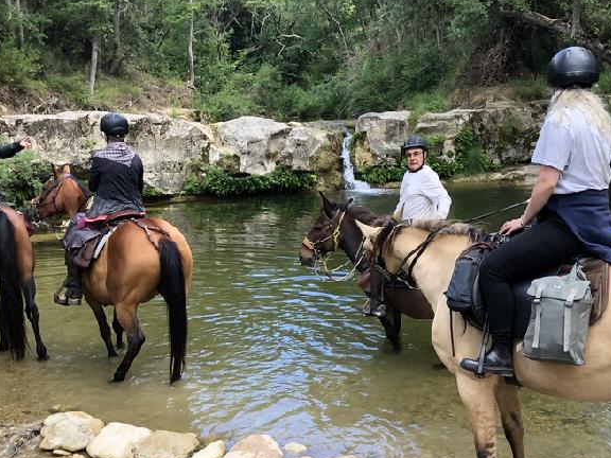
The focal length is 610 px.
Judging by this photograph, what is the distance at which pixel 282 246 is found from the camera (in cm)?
1272

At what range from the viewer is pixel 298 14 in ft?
115

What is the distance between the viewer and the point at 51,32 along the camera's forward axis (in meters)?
27.1

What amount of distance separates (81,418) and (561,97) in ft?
14.5

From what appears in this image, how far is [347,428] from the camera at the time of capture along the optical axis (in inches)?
203

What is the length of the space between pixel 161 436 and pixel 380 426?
1.81 m

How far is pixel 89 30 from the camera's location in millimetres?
26691

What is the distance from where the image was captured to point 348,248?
21.7 ft

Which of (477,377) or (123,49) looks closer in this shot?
(477,377)

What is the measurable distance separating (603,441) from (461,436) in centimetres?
112

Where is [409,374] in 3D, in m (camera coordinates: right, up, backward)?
(1.10, -1.54, -6.27)

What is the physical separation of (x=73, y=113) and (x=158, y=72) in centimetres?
1235

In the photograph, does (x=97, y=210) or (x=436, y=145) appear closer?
(x=97, y=210)

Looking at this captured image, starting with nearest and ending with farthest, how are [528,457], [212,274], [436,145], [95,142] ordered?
[528,457], [212,274], [95,142], [436,145]

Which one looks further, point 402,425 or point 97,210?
point 97,210

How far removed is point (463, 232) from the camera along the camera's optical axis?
168 inches

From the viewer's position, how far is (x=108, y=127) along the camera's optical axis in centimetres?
637

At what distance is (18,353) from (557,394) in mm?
5823

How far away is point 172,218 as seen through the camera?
1619 cm

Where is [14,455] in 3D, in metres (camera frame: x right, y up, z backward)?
(-2.28, -1.78, -4.85)

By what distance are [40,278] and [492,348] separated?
350 inches

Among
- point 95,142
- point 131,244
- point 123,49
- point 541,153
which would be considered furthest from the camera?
point 123,49

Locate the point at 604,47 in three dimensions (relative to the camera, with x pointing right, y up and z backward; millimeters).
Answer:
(9870, 5999, -19921)
